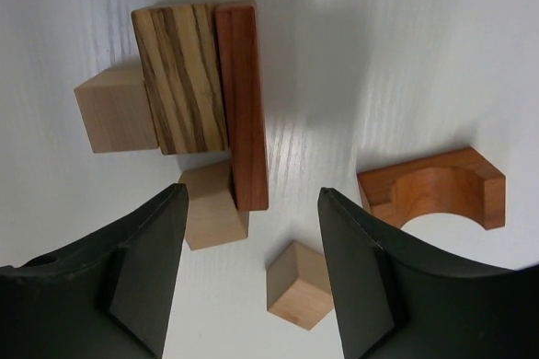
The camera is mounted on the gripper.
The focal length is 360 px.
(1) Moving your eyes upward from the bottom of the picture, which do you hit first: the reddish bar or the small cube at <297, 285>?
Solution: The small cube
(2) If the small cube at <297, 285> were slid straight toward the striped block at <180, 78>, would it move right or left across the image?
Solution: Left
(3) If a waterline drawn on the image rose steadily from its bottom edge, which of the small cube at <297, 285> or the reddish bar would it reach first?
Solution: The small cube
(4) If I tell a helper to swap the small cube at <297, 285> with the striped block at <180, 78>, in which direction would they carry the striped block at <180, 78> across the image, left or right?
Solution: Right
